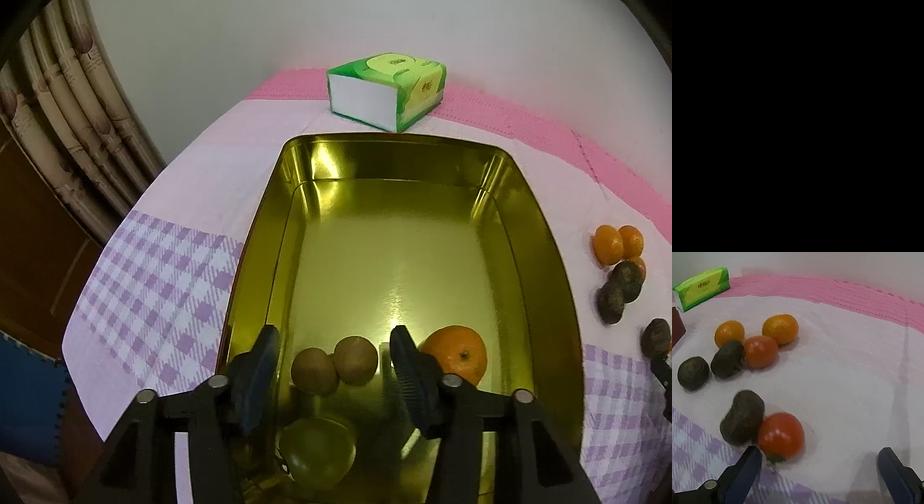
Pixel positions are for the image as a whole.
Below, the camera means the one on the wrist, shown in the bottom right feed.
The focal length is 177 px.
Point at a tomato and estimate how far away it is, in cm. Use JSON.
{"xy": [780, 435], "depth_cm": 10.0}
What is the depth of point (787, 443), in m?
0.101
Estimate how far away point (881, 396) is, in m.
0.151
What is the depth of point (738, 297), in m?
0.280
